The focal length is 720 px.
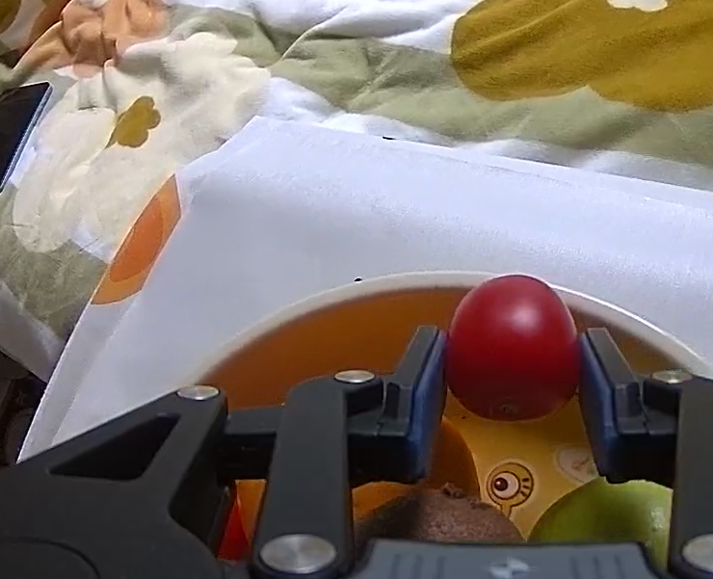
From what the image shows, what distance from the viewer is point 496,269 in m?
0.232

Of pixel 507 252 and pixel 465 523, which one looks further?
pixel 507 252

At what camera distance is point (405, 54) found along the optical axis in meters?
0.556

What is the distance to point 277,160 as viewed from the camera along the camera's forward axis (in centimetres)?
29.3

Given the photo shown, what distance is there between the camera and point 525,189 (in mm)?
251

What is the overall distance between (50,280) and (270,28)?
301 millimetres

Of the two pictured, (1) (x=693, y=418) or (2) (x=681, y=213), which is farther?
(2) (x=681, y=213)

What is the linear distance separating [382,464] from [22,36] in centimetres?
81.1

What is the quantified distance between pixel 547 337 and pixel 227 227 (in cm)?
17.4

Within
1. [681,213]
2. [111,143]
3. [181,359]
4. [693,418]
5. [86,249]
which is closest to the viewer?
[693,418]

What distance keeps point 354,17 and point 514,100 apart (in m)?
0.184

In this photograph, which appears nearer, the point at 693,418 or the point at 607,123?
the point at 693,418

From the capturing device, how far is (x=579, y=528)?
0.135 meters

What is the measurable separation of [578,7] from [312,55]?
9.06 inches

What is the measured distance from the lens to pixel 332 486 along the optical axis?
7.7 centimetres

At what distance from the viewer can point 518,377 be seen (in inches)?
5.11

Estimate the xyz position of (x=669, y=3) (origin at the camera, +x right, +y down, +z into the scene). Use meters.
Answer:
(0.230, -0.212, 0.469)

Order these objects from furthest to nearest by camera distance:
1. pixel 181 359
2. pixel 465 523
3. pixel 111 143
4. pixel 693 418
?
pixel 111 143 → pixel 181 359 → pixel 465 523 → pixel 693 418

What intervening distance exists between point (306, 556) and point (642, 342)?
0.386 feet

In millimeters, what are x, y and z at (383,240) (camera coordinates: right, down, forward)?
(10, -17, 253)

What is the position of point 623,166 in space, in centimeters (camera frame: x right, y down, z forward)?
(16.7, -7.6, 42.5)

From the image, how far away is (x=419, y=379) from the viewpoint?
119 mm

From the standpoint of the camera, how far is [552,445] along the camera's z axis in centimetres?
19.2
